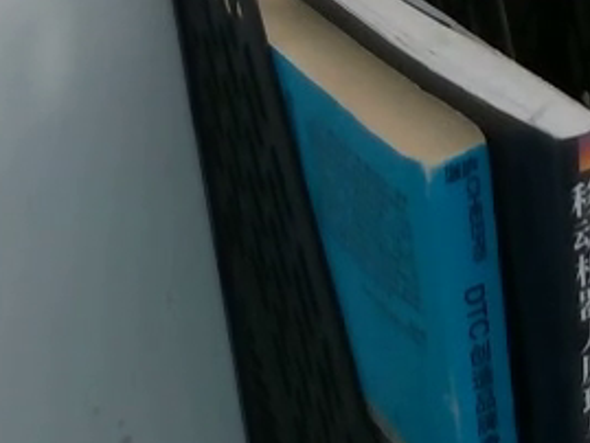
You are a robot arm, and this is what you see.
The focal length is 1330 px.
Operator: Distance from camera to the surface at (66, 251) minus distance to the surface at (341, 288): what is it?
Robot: Estimated 12.8 centimetres.
